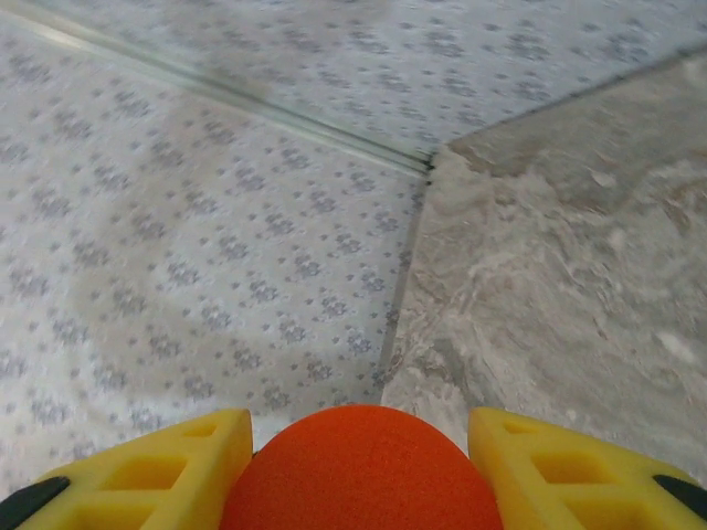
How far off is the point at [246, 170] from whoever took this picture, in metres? 0.712 metres.
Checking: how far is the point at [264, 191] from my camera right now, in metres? 0.725 metres.
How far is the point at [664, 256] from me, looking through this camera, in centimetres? 36.3 centimetres.
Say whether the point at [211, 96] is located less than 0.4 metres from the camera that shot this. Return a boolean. False
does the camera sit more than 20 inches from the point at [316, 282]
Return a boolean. True
